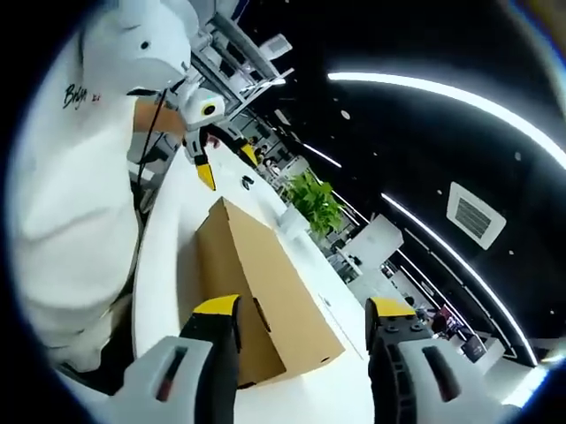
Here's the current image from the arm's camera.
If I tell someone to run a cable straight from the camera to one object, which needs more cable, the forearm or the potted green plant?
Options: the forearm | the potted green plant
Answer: the potted green plant
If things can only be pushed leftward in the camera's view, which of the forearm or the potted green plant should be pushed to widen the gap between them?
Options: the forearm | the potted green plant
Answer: the forearm
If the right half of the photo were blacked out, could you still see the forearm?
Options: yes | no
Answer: yes
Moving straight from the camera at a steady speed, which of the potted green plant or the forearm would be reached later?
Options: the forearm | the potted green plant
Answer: the potted green plant
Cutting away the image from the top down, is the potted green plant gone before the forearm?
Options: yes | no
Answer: no
